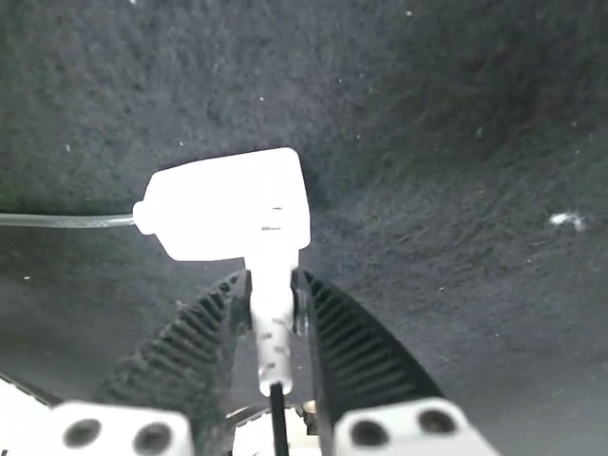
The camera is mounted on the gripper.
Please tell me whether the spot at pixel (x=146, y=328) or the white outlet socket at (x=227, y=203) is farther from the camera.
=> The spot at pixel (x=146, y=328)
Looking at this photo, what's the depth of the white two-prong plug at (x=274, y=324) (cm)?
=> 12.5 centimeters
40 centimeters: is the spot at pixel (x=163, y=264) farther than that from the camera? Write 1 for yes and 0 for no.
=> 0
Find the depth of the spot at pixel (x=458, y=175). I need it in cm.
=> 13.7 centimeters
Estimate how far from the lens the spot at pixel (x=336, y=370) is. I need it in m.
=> 0.091 meters
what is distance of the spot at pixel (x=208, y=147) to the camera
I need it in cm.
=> 13.2 centimeters
